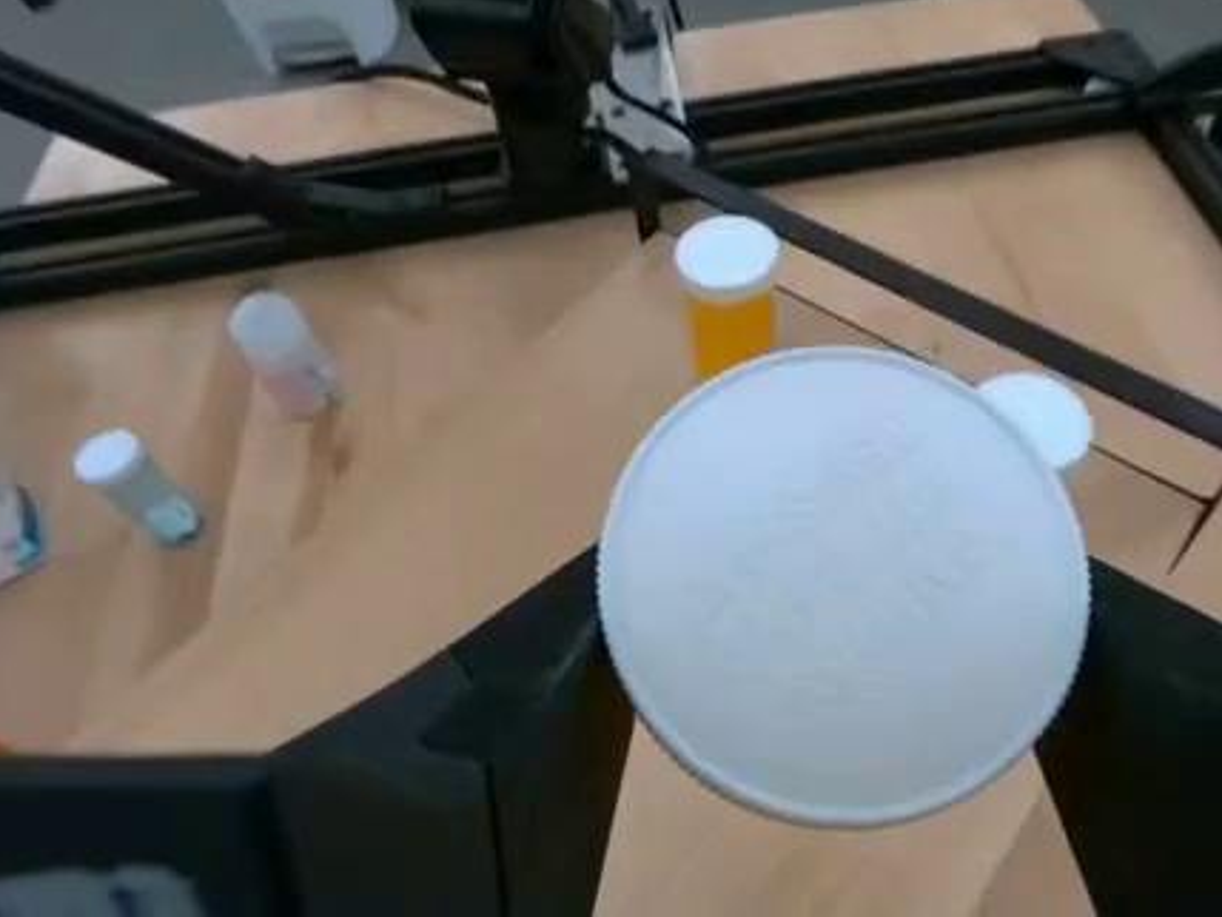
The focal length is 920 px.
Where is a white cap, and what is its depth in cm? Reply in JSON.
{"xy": [727, 252], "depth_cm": 23.1}
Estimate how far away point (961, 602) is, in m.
0.081
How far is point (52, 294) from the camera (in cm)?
54.0
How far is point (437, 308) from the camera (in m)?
0.518
